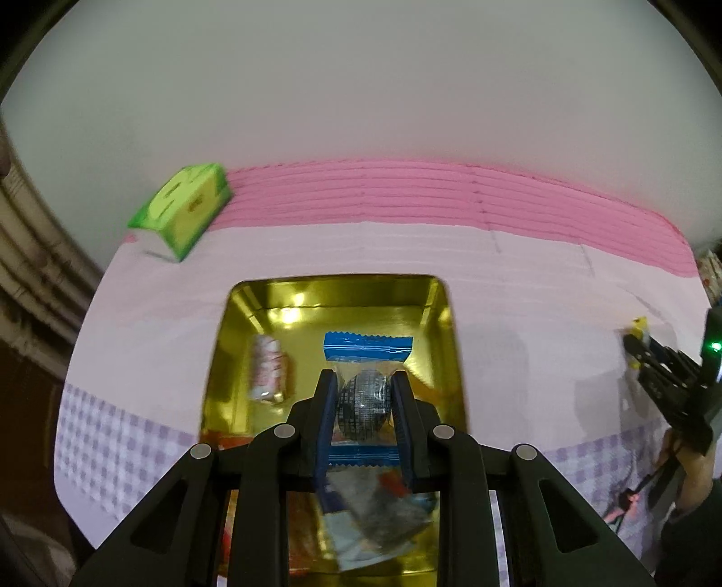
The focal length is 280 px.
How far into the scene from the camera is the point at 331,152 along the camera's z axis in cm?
37.5

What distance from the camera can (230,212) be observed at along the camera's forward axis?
340 mm

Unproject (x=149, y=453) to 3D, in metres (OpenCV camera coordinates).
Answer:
(-0.204, 0.141, 0.178)

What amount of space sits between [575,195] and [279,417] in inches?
20.46

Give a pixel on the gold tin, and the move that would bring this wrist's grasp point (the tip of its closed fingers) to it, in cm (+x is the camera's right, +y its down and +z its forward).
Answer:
[440,325], offset (6.3, -1.9, 8.5)

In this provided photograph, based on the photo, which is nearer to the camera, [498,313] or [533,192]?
[498,313]

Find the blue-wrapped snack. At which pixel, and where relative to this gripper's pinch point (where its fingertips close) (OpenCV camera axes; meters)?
(367,398), offset (0.002, 0.003, -0.022)

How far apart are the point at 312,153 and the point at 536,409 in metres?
0.43

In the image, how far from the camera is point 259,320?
0.25 meters

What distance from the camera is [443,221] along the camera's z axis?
30.6 cm

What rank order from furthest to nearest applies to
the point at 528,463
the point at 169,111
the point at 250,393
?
the point at 169,111, the point at 250,393, the point at 528,463

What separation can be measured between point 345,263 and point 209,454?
23.6cm

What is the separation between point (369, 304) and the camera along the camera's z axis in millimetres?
247

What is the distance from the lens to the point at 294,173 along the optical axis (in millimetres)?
372

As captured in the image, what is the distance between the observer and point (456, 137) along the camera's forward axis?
0.33 metres

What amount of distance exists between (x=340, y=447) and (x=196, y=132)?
1.586 ft

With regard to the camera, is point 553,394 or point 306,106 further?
point 306,106

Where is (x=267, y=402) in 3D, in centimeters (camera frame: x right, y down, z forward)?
(-7.2, 7.4, 19.5)

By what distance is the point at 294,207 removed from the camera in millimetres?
333
